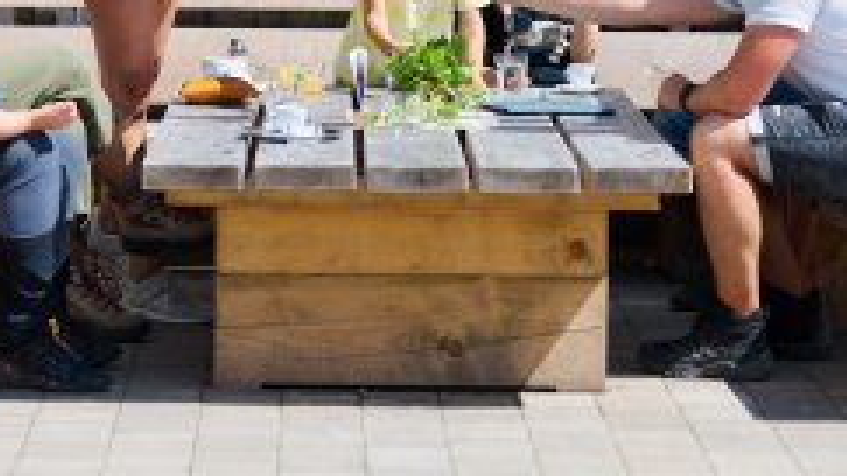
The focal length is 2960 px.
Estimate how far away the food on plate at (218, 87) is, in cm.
785.2
